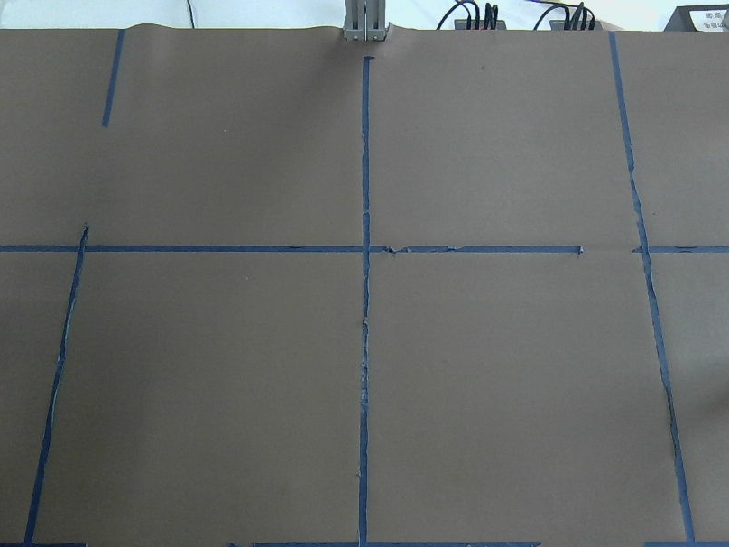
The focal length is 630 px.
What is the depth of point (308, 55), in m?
1.021
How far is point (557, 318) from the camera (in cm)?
86.2
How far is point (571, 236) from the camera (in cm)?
90.3
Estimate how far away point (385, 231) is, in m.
0.906
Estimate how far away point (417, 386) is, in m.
0.826
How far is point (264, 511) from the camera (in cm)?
76.6
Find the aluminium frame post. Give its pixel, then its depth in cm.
(364, 20), 99.4 cm
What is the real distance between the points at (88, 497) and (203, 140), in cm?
53.9
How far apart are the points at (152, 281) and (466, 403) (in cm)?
46.4
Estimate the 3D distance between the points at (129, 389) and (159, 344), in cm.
7.0
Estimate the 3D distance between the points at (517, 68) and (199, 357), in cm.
67.7
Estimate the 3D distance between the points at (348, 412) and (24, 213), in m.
0.557
